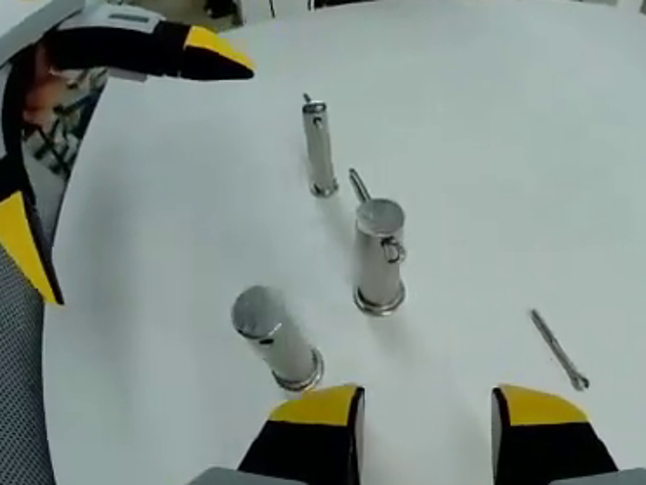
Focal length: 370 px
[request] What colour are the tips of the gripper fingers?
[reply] Yellow
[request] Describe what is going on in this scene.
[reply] Several shiny metal pins stand upright on a smooth, pale surface, with a thin metal piece lying off to the right. Gripper fingers reach in from the bottom edge, and another gripper is visible at the upper left.
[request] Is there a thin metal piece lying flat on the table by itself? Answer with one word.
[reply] Yes
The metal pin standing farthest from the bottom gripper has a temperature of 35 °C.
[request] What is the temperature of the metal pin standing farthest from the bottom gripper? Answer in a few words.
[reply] 35 °C
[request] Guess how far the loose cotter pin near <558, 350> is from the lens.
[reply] Estimated at 15.0 cm.
